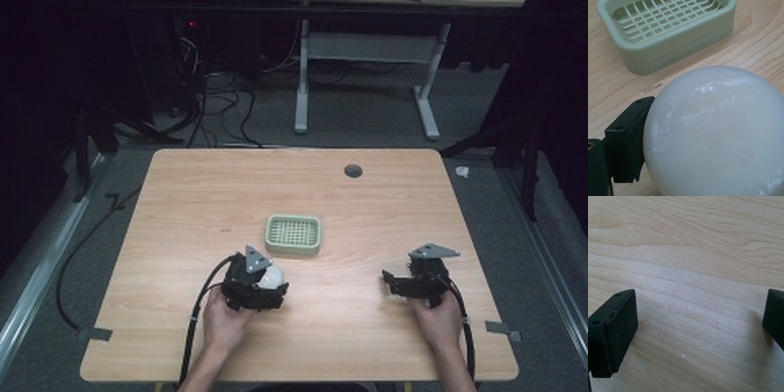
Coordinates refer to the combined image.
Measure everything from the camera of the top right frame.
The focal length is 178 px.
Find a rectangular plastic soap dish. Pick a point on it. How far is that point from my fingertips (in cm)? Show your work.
Where the fingertips would meet: pixel (713, 110), depth ≈ 11.4 cm
Rectangular plastic soap dish: pixel (668, 31), depth ≈ 14.9 cm
Ahead = object depth - fingertip depth = 14.9 - 11.4 = 3.5 cm
Right of the fingertips ≈ -3.5 cm
Down from the fingertips ≈ -6.3 cm
Straight-line distance = sqrt(ahead^2 + right^2 + down^2) = sqrt(3.5^2 + (-3.5)^2 + (-6.3)^2) = 8.0 cm
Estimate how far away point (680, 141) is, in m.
0.067
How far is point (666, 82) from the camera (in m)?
0.164
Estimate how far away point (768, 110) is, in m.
0.071
